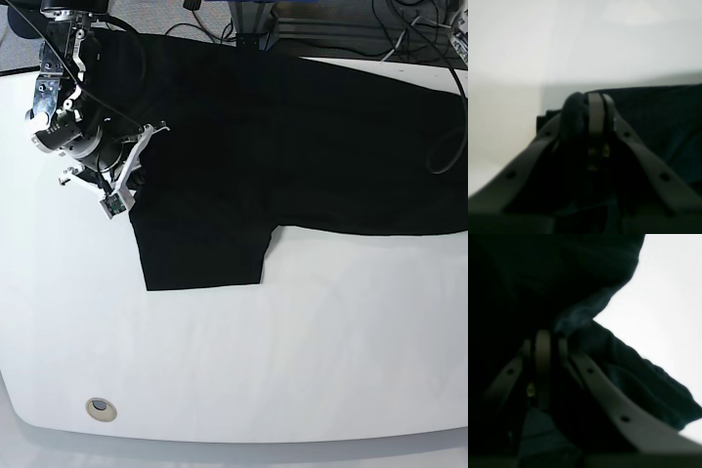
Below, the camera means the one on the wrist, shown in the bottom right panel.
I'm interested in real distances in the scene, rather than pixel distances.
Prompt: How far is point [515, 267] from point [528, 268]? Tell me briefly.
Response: Roughly 10 mm in a straight line.

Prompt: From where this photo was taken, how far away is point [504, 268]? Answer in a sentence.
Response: I'd say 126 mm.

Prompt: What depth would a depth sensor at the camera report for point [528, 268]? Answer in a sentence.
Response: The camera is 131 mm from point [528, 268].

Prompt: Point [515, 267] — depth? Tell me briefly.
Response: Estimated at 128 mm.

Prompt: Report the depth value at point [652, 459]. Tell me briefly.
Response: Roughly 39 mm from the viewpoint.

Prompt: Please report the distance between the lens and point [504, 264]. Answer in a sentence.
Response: Its depth is about 126 mm.

